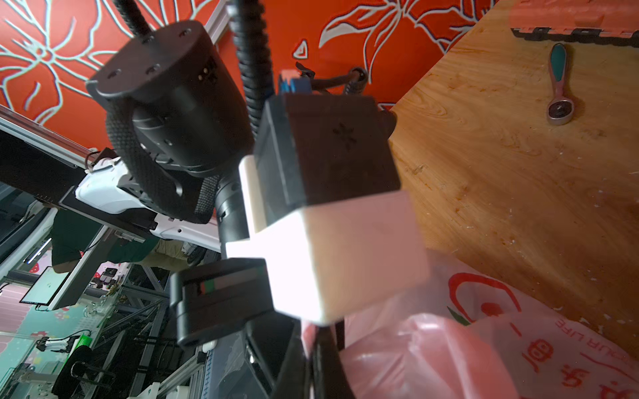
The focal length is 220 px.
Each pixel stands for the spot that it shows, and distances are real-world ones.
distance from point [458, 221] to point [208, 67]? No need to be exact. 38 cm.
If you stretched a string from point [385, 73] straight to point [558, 37], how long would it be? No need to be exact. 33 cm.
Work out whether point [500, 203] or point [299, 169] is the more distant one. Point [500, 203].
